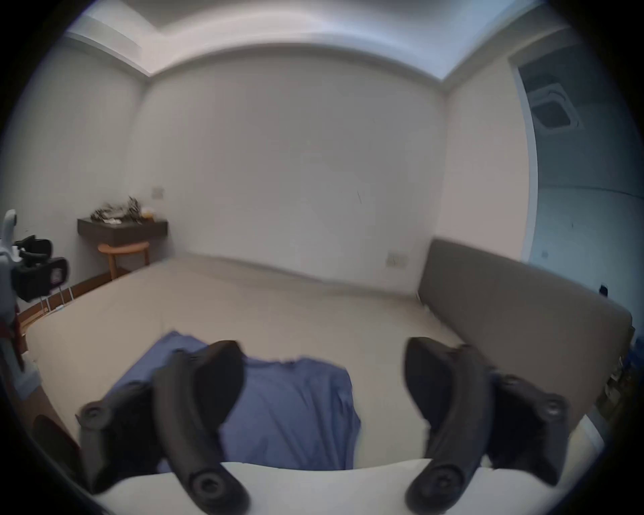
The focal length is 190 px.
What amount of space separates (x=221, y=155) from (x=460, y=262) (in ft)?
6.11

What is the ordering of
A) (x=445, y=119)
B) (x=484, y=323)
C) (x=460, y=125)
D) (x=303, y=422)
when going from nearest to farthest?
1. (x=303, y=422)
2. (x=484, y=323)
3. (x=460, y=125)
4. (x=445, y=119)

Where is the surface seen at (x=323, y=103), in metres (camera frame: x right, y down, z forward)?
(0.012, -1.170, 1.138)

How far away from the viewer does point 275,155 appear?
1251 millimetres

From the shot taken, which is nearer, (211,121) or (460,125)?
(460,125)

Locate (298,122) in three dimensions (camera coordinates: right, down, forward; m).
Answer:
(-0.172, -1.008, 1.181)

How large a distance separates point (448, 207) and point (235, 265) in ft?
5.46

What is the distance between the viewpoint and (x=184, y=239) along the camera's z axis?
4.660ft

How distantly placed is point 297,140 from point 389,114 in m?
0.76

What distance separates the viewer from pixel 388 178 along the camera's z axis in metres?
1.30

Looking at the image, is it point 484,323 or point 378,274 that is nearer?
point 484,323

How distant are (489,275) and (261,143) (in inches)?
66.38

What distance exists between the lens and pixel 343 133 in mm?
1210

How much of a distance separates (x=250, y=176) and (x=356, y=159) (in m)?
0.79

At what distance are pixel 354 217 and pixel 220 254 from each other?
112.1cm

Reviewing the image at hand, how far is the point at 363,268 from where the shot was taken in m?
1.47

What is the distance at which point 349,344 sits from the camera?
706mm

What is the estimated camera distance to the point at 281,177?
51.06 inches

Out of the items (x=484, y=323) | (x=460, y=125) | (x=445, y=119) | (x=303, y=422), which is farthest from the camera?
(x=445, y=119)

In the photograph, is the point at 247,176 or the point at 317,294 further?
the point at 247,176

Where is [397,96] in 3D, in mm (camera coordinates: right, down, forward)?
(619, -1316, 1105)

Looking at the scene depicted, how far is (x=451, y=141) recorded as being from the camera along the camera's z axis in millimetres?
1137

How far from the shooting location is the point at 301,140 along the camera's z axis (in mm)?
1222
